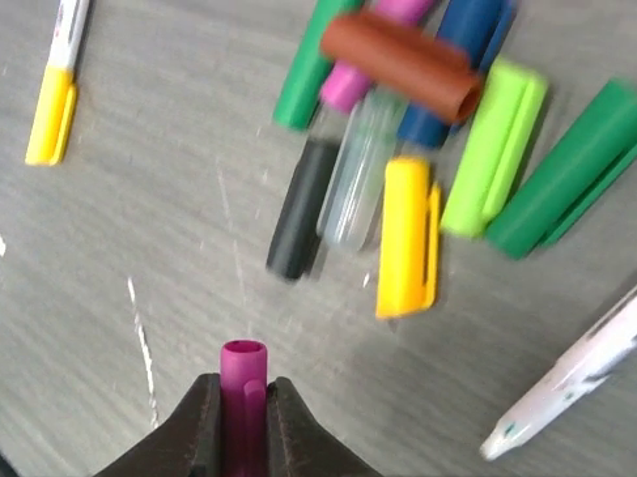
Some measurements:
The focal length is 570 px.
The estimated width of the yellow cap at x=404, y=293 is 15mm.
